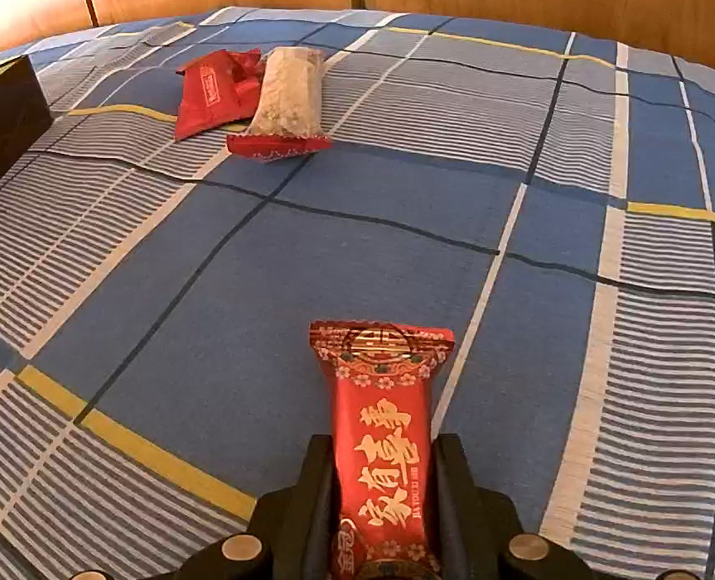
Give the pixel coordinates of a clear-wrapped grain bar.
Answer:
(287, 103)

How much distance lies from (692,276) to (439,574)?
0.441 ft

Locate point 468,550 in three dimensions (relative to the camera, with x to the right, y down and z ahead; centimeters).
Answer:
(1.8, 4.3, 7.5)

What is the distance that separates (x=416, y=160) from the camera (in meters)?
0.211

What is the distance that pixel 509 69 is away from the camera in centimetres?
27.6

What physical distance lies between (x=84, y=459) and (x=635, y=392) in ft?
0.511

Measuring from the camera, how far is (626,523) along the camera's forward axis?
3.91 inches

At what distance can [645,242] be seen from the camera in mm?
166

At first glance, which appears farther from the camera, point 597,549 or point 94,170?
point 94,170

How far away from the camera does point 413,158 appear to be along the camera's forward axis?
0.213 meters

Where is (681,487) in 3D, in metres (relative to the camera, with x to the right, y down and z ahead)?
(0.081, 0.049, 0.102)

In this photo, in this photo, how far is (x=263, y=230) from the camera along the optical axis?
187 mm

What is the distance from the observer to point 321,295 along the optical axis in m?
0.161

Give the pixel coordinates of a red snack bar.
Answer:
(383, 467)

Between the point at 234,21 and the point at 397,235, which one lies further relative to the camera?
the point at 234,21

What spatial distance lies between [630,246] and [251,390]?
13.8 cm

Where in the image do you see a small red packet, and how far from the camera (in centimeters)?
(209, 94), 25.2 centimeters

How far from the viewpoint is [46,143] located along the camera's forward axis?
0.270 meters

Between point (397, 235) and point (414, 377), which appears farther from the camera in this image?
point (397, 235)

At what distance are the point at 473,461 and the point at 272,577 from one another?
0.062 metres
